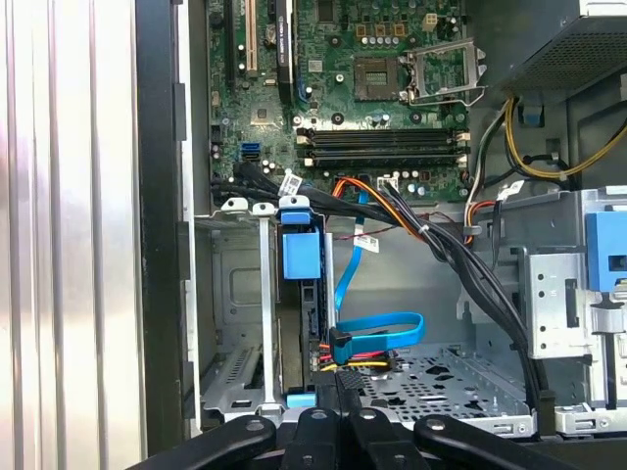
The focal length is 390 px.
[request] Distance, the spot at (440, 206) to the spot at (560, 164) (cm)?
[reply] 13 centimetres
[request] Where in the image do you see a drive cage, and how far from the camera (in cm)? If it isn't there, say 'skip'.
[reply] (265, 295), 22 centimetres
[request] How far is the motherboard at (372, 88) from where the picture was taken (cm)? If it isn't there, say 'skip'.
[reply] 37 centimetres
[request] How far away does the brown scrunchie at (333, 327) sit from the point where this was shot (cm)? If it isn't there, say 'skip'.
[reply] skip
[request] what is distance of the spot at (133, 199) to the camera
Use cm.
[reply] 38 centimetres
